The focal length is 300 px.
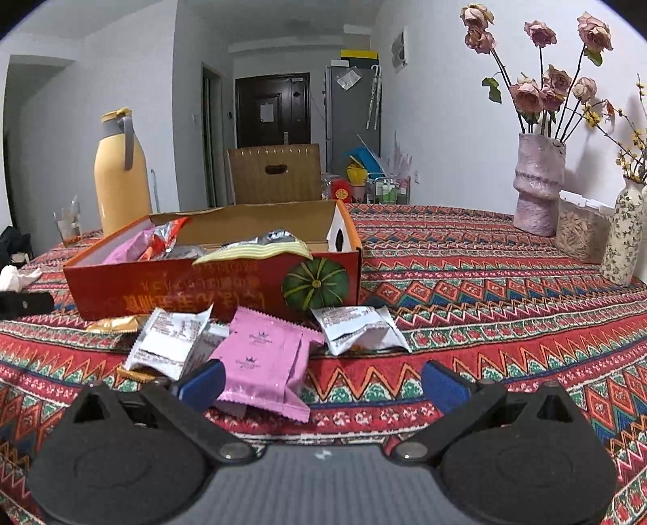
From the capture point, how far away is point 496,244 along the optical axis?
1.600ft

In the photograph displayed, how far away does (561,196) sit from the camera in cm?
44.2

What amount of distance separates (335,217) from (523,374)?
0.326 metres

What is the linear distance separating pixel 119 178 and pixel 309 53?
14.990 feet

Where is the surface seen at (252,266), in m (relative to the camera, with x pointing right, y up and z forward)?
(-0.060, 0.021, 0.245)

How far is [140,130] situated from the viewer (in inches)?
85.11

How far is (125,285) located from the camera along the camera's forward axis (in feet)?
0.812

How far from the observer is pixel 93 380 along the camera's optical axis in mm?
192

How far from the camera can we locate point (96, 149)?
7.097 ft

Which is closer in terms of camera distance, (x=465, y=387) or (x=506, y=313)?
(x=465, y=387)

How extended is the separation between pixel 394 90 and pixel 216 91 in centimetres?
254.9

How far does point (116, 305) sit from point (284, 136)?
472.0 cm

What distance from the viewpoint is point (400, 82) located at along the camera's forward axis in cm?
184.8

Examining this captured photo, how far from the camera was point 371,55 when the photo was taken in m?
2.404

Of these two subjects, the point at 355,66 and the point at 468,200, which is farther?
the point at 355,66

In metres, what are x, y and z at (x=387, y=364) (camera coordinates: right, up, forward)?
(0.048, -0.056, 0.223)

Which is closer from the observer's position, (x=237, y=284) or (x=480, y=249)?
(x=237, y=284)
